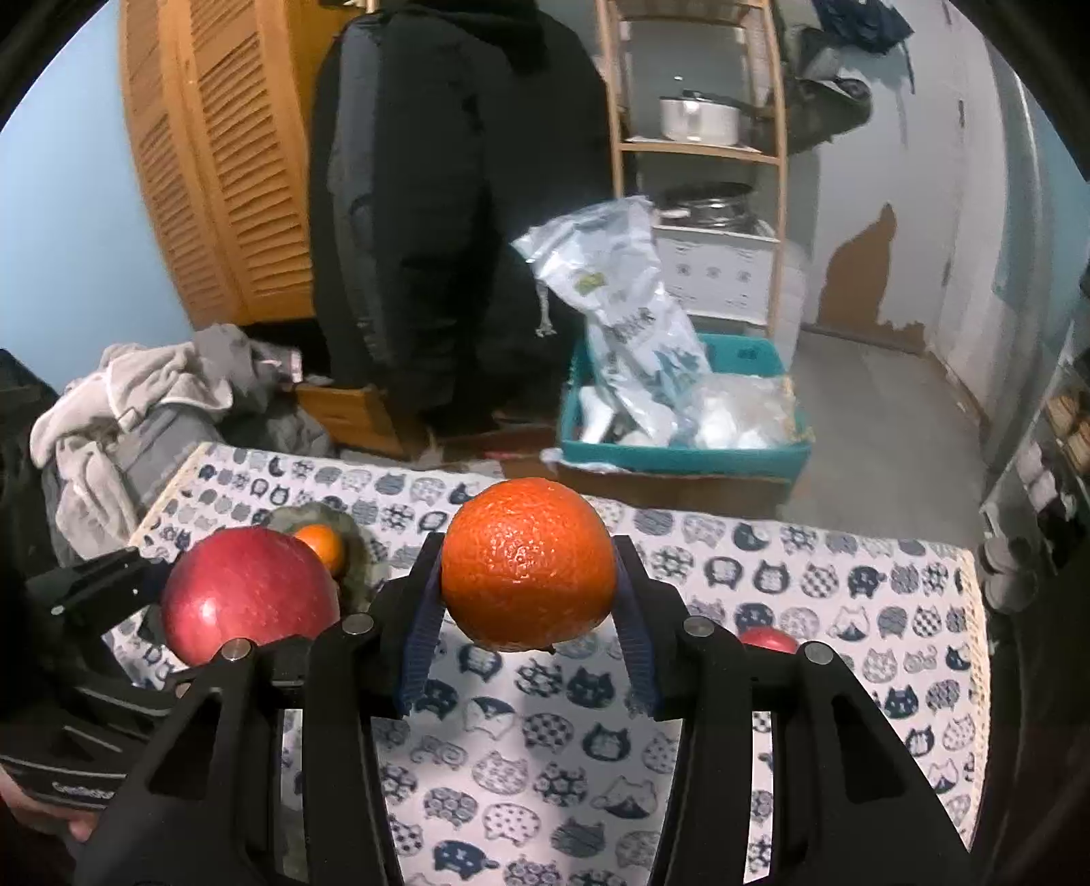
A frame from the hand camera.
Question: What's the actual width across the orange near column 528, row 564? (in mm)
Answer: 42

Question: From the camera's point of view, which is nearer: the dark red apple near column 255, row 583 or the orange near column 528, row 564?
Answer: orange

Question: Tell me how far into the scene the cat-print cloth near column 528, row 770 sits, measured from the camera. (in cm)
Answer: 25.8

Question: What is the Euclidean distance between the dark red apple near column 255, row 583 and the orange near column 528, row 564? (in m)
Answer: 0.095

